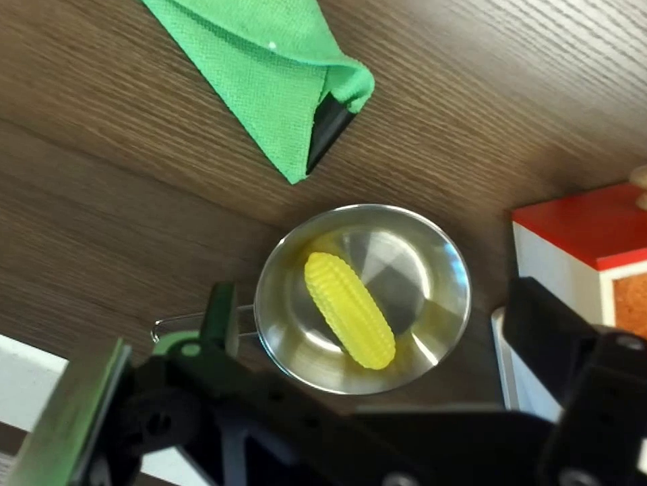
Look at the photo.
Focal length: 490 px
> Teleop here, how wide is the pan so I can set the jaws (inches)? Roughly is fine. Number only.
6
> depth of the pan
Give it in inches. Roughly is fine. Number only.
13
> What's the straight distance from the green cloth at (263,77) over to the whole maize at (350,310) (inches)? Roughly is fine. Number only.
6
> Does the whole maize fit in 0.6 inches of space side to side? (yes/no)
No
> how long is the whole maize actually, not in the image
Give it in inches. Roughly is fine. Number only.
4
